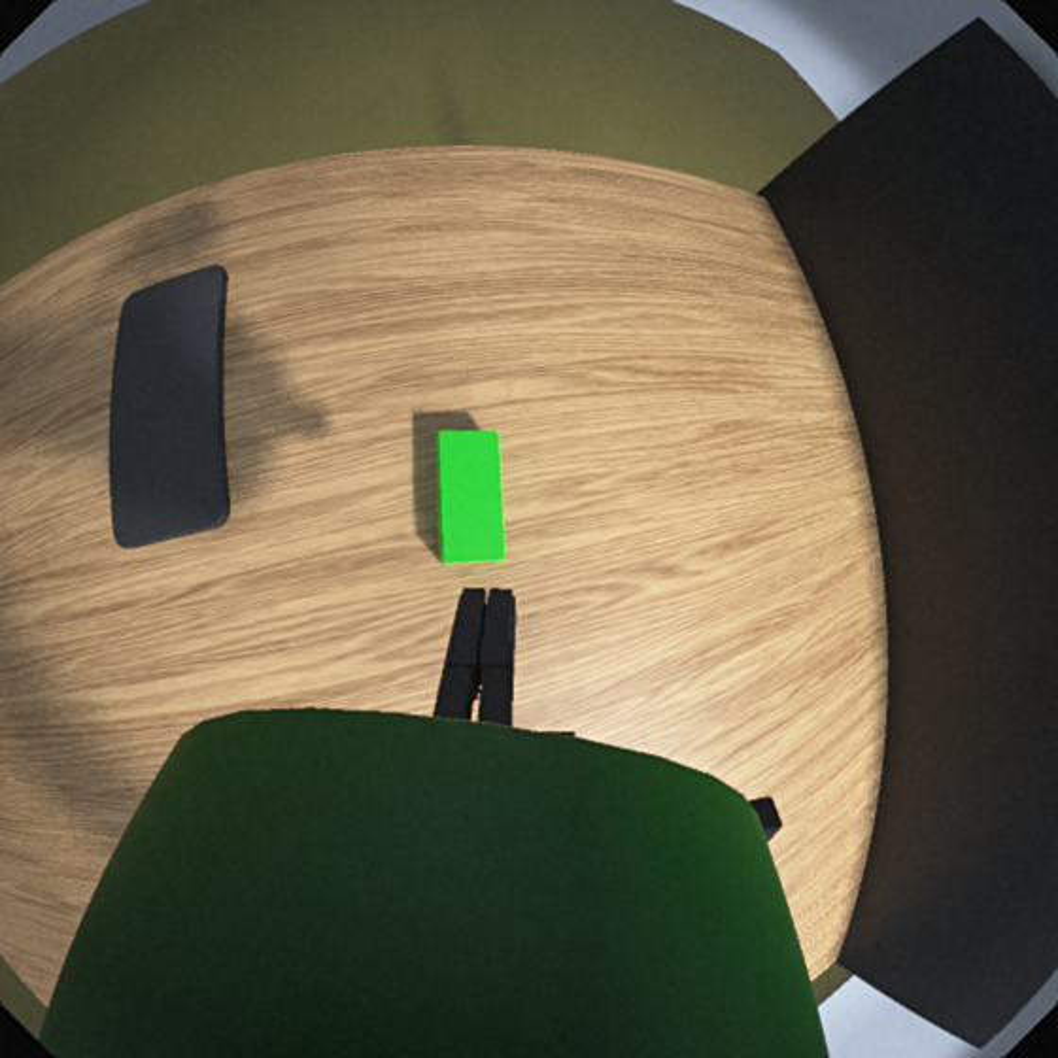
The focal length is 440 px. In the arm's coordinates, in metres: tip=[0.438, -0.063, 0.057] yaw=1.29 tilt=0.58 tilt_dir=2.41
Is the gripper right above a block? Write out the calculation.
Block: at (469, 497)
Where the gripper would land: (447, 583)
Error right in the picture ≈ 0.008 m
Error up in the picture ≈ 0.041 m
Picture right, in the arm's axes = (cos(yaw), sin(yaw)) = (cos(1.29), sin(1.29)) = (0.277, 0.961)
Picture up, in the arm's axes = (-sin(yaw), cos(yaw)) = (-0.961, 0.277)
Move = error right × picture right + error up × picture up = 0.008 × (0.277, 0.961) + 0.041 × (-0.961, 0.277) = (-0.037, 0.019) m
New position = tip + move = (0.438, -0.063) + (-0.037, 0.019) = (0.401, -0.044) m
Distance to move = √((-0.037)² + 0.019²) = 0.042 m
Lined up (within 0.02 m)? 0.042 ≥ 0.02, so no
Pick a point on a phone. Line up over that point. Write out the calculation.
Phone: at (169, 410)
Where the gripper would land: (447, 583)
Error right in the picture ≈ -0.158 m
Error up in the picture ≈ 0.086 m
Picture right, in the arm's axes = (cos(yaw), sin(yaw)) = (cos(1.29), sin(1.29)) = (0.277, 0.961)
Picture up, in the arm's axes = (-sin(yaw), cos(yaw)) = (-0.961, 0.277)
Move = error right × picture right + error up × picture up = -0.158 × (0.277, 0.961) + 0.086 × (-0.961, 0.277) = (-0.126, -0.128) m
New position = tip + move = (0.438, -0.063) + (-0.126, -0.128) = (0.312, -0.191) m
Distance to move = √((-0.126)² + (-0.128)²) = 0.180 m
Lined up before moving (within 0.02 m)? 0.180 ≥ 0.02, so no
